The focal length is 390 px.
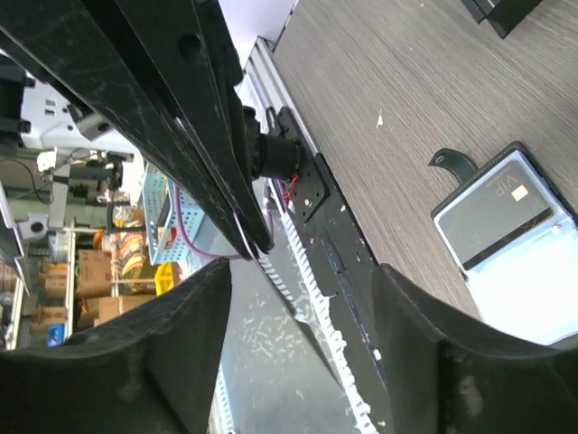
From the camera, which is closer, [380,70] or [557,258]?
[557,258]

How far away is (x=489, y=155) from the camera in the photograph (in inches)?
12.95

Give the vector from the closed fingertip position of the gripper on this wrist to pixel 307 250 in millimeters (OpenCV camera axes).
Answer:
(22, 30, 402)

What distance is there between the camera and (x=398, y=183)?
0.420m

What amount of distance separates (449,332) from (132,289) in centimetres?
377.6

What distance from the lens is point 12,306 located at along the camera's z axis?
346.6cm

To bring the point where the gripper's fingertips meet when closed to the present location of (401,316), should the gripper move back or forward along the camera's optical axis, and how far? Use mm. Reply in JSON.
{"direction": "back", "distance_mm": 59}

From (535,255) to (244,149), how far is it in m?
0.237

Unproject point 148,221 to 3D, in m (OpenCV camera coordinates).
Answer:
(-0.368, 0.011, 1.048)

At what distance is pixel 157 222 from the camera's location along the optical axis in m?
0.979

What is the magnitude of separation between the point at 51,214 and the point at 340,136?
2.263ft

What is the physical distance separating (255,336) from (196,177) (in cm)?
57.2

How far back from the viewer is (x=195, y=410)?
93mm

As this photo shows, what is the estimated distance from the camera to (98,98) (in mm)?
122

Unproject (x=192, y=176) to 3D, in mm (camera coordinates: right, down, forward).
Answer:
(-34, -14, 140)

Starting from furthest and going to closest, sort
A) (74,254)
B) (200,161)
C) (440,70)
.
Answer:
(74,254), (440,70), (200,161)

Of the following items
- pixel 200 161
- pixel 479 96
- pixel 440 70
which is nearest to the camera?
pixel 200 161

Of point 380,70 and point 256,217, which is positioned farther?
point 380,70

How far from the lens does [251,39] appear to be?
2.499ft

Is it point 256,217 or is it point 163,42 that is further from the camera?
point 256,217

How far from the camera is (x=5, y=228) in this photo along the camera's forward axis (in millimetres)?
677

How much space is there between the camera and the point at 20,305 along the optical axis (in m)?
3.489

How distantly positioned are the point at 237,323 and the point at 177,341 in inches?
26.87

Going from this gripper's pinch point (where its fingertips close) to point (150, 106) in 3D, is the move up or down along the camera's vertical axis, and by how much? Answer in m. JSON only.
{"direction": "up", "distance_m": 0.053}

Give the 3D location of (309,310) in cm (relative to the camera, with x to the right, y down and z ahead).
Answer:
(2.9, 12.9, 53.7)

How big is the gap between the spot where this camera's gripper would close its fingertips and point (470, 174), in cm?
25.4

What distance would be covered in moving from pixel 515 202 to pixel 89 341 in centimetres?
31.7
